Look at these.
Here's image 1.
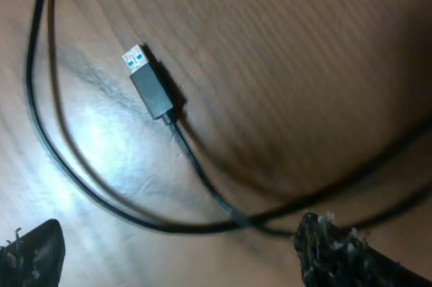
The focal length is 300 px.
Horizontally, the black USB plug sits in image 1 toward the left.
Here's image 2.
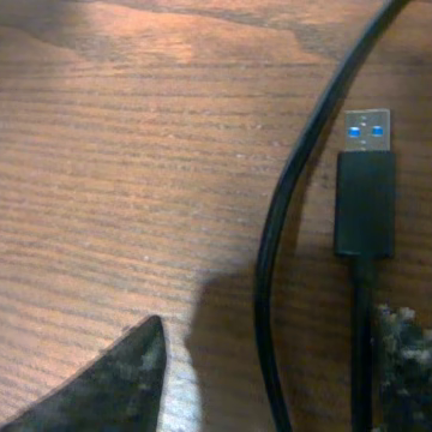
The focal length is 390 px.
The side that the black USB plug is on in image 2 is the right.
